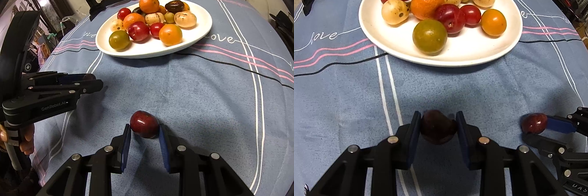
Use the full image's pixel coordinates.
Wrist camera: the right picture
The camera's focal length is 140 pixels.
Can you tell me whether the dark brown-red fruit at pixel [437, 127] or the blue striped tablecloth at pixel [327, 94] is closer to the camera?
dark brown-red fruit
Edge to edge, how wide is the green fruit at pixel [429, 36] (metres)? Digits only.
0.037
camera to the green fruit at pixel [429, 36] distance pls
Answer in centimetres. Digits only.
13.1
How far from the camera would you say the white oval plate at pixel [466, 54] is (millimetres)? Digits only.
160
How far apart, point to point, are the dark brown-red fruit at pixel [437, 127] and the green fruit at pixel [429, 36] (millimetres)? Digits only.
86
